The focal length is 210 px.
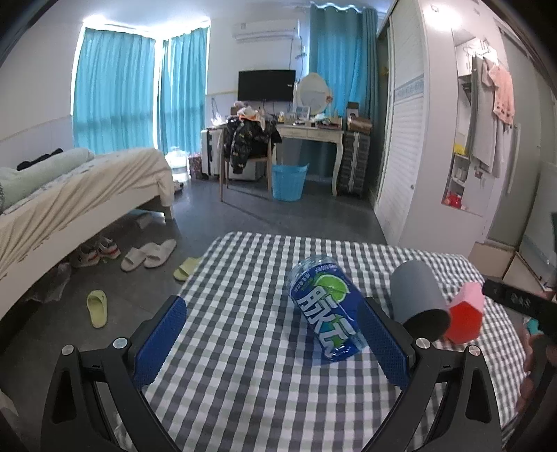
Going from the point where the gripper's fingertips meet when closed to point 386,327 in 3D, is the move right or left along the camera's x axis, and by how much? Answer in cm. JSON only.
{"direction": "right", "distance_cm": 5.0}

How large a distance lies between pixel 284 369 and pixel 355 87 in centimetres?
274.6

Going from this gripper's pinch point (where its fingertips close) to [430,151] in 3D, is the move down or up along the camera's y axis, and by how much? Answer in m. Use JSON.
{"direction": "up", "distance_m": 0.491}

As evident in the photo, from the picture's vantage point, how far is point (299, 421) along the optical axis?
13.5 cm

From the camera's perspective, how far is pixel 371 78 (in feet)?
5.721

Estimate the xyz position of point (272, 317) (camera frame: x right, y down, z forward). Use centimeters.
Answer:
(0.2, 9.4, 24.4)

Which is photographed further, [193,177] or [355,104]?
[193,177]

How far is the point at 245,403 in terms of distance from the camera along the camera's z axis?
0.494 ft

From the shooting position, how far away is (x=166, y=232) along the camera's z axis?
1418 mm

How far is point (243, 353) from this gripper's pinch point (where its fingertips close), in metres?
0.113

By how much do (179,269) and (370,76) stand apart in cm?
269.5

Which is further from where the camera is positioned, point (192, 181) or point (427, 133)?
point (192, 181)

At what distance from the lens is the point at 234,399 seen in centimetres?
15.3

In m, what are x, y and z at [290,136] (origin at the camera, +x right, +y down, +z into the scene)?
(0.211, -1.065, 2.062)

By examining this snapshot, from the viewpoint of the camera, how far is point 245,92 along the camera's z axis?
224.1 cm

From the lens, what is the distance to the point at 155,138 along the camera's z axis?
114.95 inches

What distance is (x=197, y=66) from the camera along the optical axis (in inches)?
90.25

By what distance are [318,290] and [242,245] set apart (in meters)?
0.201

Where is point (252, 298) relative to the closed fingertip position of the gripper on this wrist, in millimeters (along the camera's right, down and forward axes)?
(-23, 43, 140)

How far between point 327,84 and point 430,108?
5.656 ft

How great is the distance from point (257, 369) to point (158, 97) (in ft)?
12.743

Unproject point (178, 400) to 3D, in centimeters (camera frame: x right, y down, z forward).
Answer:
(-8.6, 15.0, 14.3)

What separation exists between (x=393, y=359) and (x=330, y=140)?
7.368 feet

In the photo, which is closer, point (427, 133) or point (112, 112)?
point (427, 133)

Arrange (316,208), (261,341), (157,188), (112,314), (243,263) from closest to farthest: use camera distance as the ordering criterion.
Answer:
(261,341), (243,263), (112,314), (157,188), (316,208)

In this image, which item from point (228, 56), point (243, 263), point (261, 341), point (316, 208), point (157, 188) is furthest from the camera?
point (228, 56)

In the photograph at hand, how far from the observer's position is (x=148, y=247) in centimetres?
118.3
